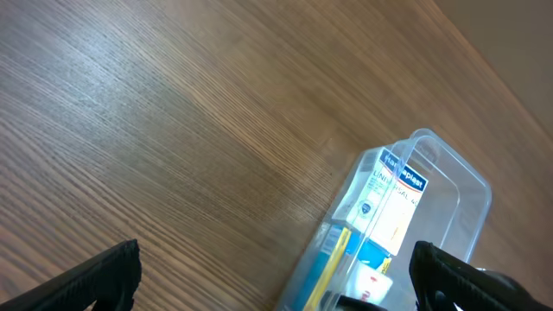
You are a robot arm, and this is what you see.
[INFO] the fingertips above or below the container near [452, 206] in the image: below
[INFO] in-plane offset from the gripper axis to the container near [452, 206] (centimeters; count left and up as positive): (-22, -14)
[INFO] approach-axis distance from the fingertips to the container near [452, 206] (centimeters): 21
